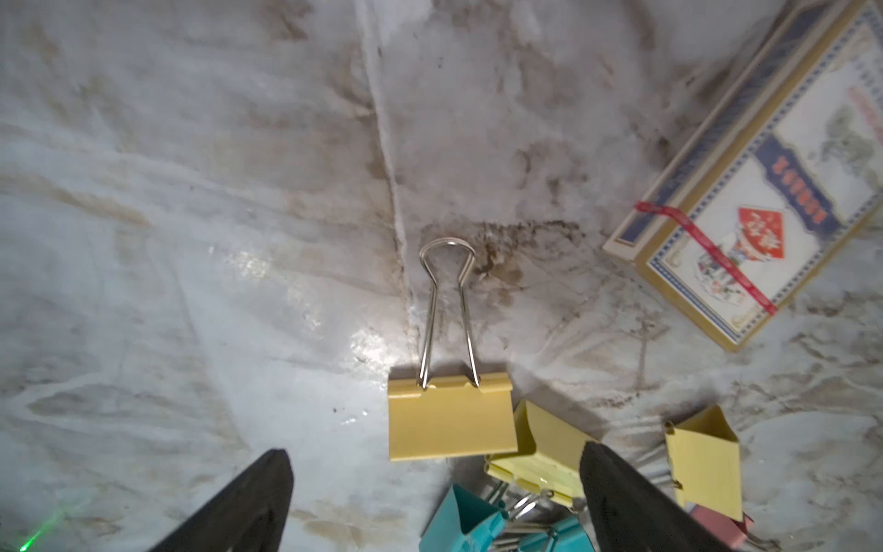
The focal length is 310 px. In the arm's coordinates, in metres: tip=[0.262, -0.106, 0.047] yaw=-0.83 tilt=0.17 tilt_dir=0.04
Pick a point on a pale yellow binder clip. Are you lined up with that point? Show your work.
Pale yellow binder clip: at (452, 412)
Where the gripper would land: (428, 396)
Gap right in the picture ~ 0.009 m
Gap up in the picture ~ -0.005 m
Picture right, in the arm's axes = (cos(yaw), sin(yaw)) = (cos(-0.83), sin(-0.83)) = (0.675, -0.738)
Picture up, in the arm's axes = (-sin(yaw), cos(yaw)) = (0.738, 0.675)
Move = gap right * picture right + gap up * picture up = 0.009 * (0.675, -0.738) + (-0.005) * (0.738, 0.675) = (0.002, -0.010) m
New position = tip + move = (0.262, -0.106) + (0.002, -0.010) = (0.264, -0.116) m
Length of the move = sqrt(0.002**2 + (-0.010)**2) = 0.010 m
Lined up (within 0.02 m)? 0.010 < 0.02, so yes
